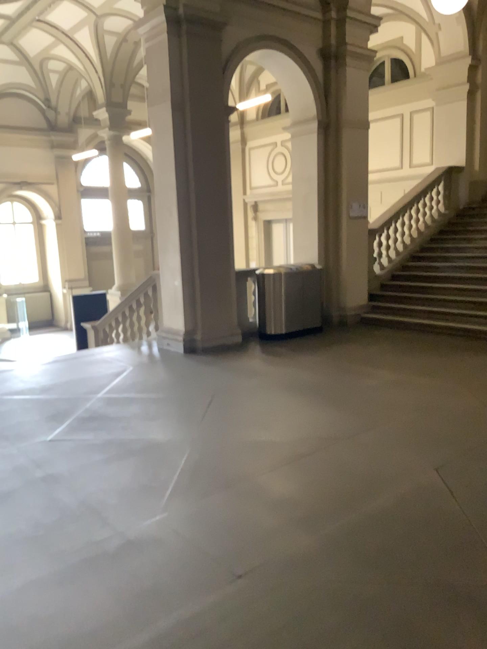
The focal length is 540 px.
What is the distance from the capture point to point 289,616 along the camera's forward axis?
220cm

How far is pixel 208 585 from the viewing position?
241 cm

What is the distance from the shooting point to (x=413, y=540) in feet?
8.85

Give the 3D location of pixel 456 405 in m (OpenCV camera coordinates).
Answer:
(1.80, 0.74, 4.58)

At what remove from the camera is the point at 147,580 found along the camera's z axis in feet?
8.05

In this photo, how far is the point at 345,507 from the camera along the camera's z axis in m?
3.05

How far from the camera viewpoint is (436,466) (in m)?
3.49

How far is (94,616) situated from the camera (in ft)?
7.33

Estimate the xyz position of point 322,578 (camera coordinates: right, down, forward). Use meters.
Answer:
(0.36, 1.17, 2.43)

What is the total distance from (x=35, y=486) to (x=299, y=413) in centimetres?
215

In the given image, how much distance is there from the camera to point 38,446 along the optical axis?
407 centimetres

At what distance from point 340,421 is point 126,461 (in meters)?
1.70

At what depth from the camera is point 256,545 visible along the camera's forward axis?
2711 millimetres

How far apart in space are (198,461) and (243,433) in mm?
583

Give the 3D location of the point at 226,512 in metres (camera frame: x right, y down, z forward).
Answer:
(-0.09, 1.09, 3.04)

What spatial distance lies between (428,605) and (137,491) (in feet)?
5.82
